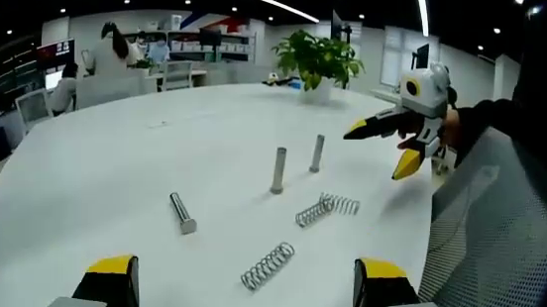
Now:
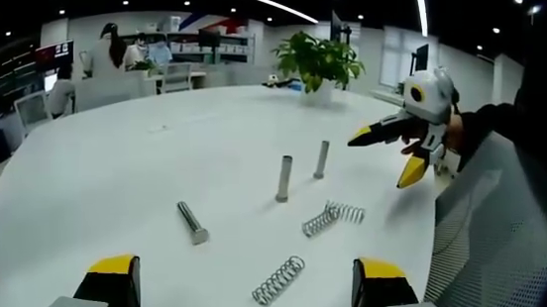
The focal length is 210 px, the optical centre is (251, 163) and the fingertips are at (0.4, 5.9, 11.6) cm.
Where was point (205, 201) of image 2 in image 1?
[198, 194]
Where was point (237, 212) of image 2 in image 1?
[230, 203]
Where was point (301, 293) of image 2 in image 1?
[292, 280]
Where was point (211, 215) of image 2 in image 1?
[204, 206]
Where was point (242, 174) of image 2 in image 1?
[237, 168]
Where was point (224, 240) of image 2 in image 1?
[215, 229]
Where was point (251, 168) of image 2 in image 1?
[246, 162]
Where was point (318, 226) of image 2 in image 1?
[312, 216]
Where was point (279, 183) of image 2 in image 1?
[274, 175]
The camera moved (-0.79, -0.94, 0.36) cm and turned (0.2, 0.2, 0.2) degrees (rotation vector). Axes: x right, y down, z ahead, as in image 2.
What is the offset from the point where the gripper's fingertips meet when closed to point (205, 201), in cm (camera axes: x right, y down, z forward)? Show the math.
Match in image 1: (198, 194)
Lens distortion: small
Corrected for the turn = (198, 194) rotated by (-0.2, -0.2, -0.2) degrees = (197, 195)
Parallax in x = 197 - 205 = -8 px, too small to triangulate
Estimated depth ~ 25.1 cm
Right of the camera ~ -5.7 cm
Down from the camera ~ 4.7 cm
From the fingertips = (right, down, depth) - fingertips = (-5.7, 4.7, 25.1) - (0.4, 5.9, 11.6) = (-6.1, -1.2, 13.5) cm
Between the fingers? no
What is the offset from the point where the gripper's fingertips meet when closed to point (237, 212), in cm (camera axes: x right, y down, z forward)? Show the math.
Match in image 1: (230, 203)
Lens distortion: small
Corrected for the turn = (230, 203) rotated by (-0.2, -0.2, -0.2) degrees = (229, 204)
Parallax in x = 229 - 237 = -8 px, too small to triangulate
Estimated depth ~ 23.7 cm
Right of the camera ~ -1.6 cm
Down from the camera ~ 5.7 cm
From the fingertips = (right, down, depth) - fingertips = (-1.6, 5.7, 23.7) - (0.4, 5.9, 11.6) = (-2.0, -0.2, 12.1) cm
Between the fingers? no
